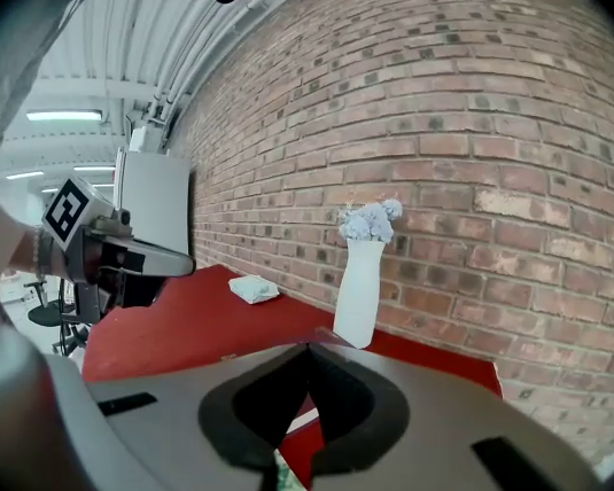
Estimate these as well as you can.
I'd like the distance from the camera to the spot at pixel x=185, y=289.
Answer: From the lens, the spot at pixel x=185, y=289 is about 58.2 cm away.
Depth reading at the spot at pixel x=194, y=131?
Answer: The spot at pixel x=194, y=131 lies at roughly 132.7 cm from the camera.
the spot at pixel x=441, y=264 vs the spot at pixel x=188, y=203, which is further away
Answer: Of the pair the spot at pixel x=441, y=264 and the spot at pixel x=188, y=203, the one farther out is the spot at pixel x=188, y=203.
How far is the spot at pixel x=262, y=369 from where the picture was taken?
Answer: The camera is separated from the spot at pixel x=262, y=369 by 6.7 cm.
